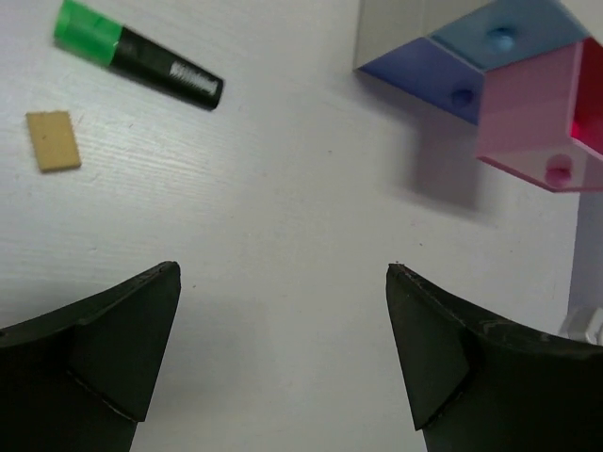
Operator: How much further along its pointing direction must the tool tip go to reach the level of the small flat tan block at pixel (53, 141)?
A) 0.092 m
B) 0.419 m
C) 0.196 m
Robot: A
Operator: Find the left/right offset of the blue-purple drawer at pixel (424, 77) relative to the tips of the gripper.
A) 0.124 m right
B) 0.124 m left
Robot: A
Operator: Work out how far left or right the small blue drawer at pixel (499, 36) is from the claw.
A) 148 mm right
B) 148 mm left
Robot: A
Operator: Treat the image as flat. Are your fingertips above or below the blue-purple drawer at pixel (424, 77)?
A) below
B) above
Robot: A
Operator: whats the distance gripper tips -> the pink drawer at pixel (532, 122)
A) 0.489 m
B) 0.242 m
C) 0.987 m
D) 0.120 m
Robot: B
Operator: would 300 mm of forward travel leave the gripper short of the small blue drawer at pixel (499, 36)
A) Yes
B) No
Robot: B
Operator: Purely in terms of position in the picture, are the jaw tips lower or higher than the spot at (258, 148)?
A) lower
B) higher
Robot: A
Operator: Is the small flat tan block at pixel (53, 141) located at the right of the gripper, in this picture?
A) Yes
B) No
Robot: B
